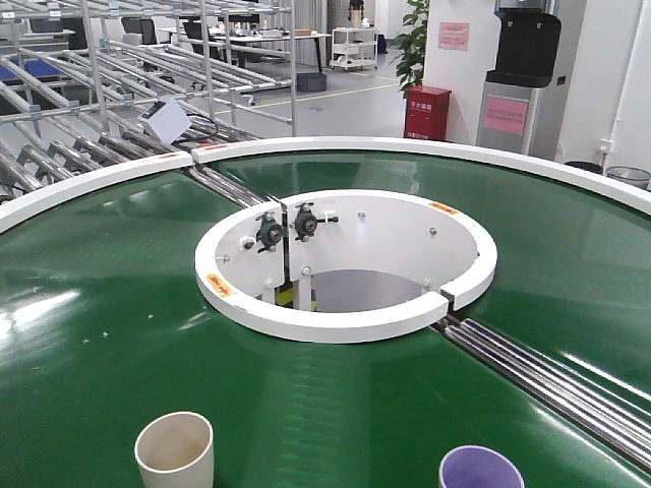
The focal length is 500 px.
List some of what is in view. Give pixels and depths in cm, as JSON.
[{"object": "white control box", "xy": [169, 120], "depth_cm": 204.7}, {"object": "white outer conveyor rim", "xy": [15, 207], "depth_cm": 124.0}, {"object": "steel conveyor rollers", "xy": [559, 389], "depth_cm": 74.4}, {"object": "metal roller rack", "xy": [98, 84], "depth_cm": 223.2}, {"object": "green circular conveyor belt", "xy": [108, 326], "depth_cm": 88.1}, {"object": "black water dispenser", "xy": [510, 129], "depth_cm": 332.0}]
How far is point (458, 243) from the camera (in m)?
1.180
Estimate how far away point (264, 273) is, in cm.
128.9
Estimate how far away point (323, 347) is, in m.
0.810
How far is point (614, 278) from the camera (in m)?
1.013
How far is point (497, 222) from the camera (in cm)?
128.6
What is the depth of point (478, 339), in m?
0.855
